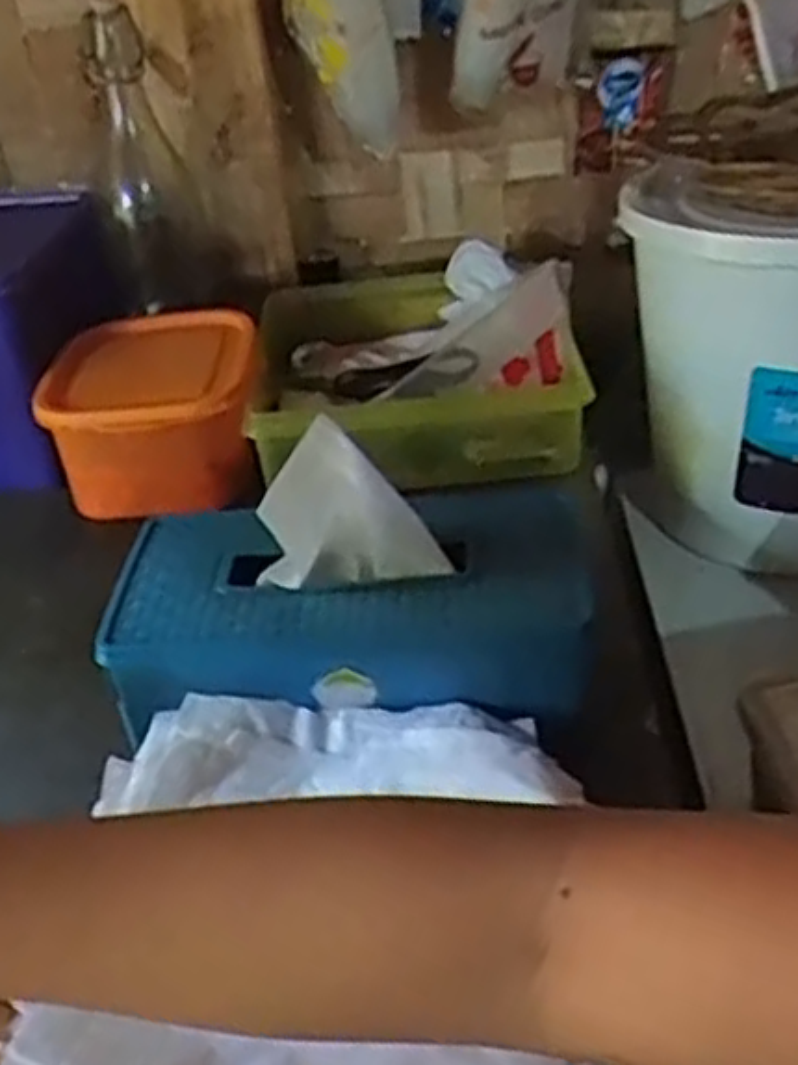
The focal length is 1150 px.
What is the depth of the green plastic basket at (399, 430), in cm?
88.7
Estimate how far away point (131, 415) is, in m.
0.786
